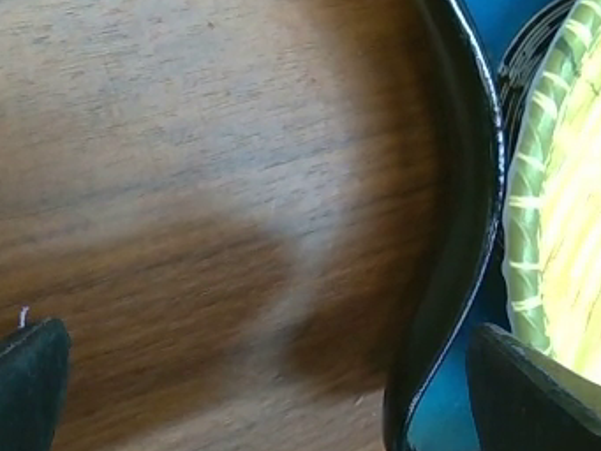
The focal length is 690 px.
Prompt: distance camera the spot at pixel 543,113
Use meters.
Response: 0.157 m.

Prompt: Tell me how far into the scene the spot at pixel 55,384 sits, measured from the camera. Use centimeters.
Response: 14.0 cm.

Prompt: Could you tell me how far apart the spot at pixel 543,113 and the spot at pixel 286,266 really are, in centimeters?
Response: 7.5 cm.

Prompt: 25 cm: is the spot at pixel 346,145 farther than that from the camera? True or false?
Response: False.

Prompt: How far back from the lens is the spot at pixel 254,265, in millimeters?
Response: 181 mm.

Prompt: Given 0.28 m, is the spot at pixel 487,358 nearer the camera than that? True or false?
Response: True.

